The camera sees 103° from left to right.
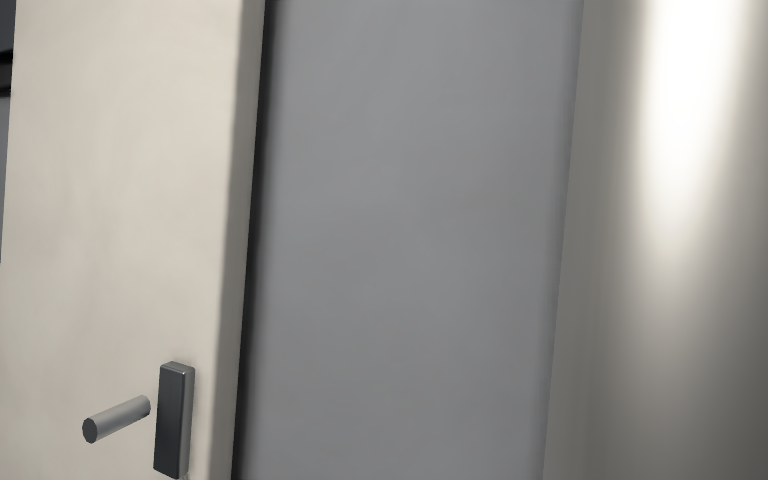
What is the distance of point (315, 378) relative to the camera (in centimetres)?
52.5

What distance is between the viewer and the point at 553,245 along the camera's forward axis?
40.5 cm

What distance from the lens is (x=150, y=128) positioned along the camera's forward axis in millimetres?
557

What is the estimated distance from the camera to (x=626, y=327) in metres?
0.237

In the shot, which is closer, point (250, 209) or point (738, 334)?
point (738, 334)

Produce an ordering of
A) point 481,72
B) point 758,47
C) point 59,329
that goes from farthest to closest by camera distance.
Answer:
point 59,329 > point 481,72 > point 758,47

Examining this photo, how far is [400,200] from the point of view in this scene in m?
0.478

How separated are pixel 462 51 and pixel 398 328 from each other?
427 millimetres

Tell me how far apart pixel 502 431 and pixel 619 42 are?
0.464m

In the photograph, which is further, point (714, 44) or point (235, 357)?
point (235, 357)

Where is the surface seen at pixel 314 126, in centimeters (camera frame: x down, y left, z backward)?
(-19.8, 12.1, -53.2)

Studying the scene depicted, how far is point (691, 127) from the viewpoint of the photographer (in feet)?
0.707

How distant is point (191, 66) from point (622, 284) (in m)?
0.679

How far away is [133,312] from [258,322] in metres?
0.232

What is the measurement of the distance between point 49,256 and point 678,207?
103.7 centimetres

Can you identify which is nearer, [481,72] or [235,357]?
[481,72]

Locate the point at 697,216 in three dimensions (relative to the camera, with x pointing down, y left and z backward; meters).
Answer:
(-0.016, -0.218, -0.212)

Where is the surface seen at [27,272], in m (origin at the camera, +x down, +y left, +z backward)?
(0.073, 0.806, -0.690)

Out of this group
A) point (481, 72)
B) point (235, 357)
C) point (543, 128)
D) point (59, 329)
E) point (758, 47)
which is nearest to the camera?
point (758, 47)

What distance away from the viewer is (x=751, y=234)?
0.654 feet

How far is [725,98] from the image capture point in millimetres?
205

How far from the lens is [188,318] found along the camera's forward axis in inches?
20.42

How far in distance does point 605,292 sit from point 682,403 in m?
0.085
